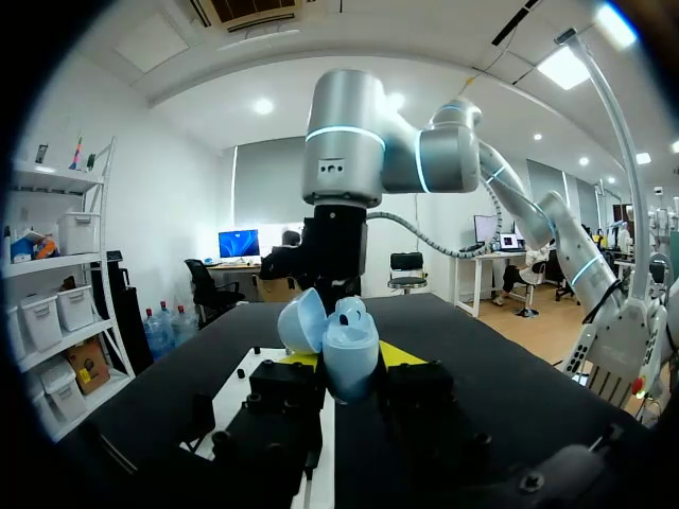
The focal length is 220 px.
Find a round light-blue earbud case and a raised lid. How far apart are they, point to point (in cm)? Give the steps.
Round light-blue earbud case: pixel (346, 336), depth ≈ 10.6 cm
Raised lid: pixel (302, 321), depth ≈ 10.9 cm
Offset in the image plane ≈ 2.3 cm
Depth offset = 10.9 − 10.6 = 0.3 cm
Total distance = √(offset in the image plane² + depth offset²) = √(2.3² + 0.3²) = 2.3 cm
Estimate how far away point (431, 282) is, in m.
2.858
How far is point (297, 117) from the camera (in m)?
2.206
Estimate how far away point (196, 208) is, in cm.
230.4
